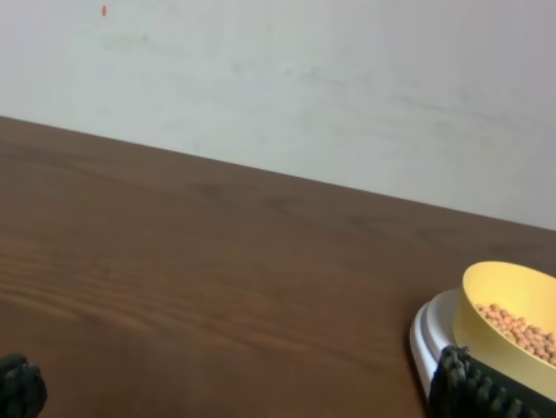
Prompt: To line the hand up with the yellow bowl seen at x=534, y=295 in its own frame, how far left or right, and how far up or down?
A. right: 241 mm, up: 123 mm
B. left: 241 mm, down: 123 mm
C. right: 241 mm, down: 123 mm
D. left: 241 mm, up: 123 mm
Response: C. right: 241 mm, down: 123 mm

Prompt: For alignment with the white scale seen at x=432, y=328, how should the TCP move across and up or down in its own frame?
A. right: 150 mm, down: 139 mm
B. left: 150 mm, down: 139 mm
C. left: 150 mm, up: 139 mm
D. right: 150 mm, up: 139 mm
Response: A. right: 150 mm, down: 139 mm

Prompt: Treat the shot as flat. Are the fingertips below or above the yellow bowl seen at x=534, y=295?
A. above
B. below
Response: B. below

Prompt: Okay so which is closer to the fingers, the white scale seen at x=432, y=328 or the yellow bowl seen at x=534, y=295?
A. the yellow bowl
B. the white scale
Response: B. the white scale

